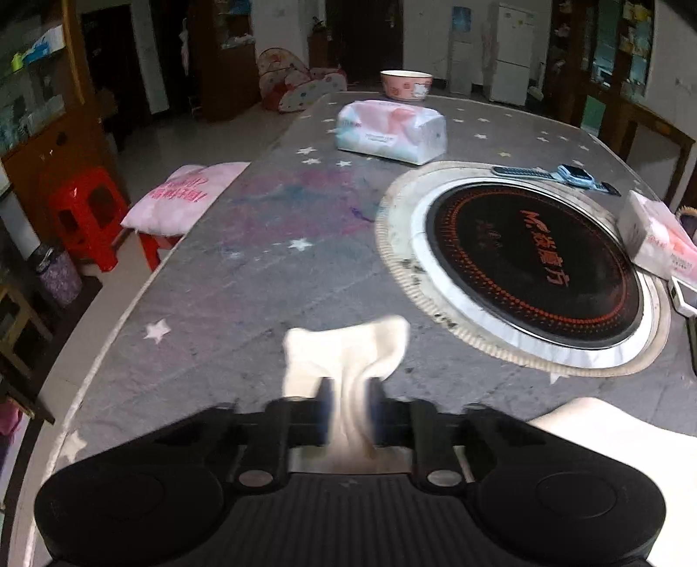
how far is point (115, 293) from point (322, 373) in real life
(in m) Somewhere around 1.448 m.
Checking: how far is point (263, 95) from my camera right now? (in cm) It's roughly 302.8 cm from the lens.
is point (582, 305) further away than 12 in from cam nope
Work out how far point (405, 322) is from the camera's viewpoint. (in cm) I'd estimate 20.5 cm.
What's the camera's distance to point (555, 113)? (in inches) 110.3 in, roughly.
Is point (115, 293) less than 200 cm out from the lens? yep
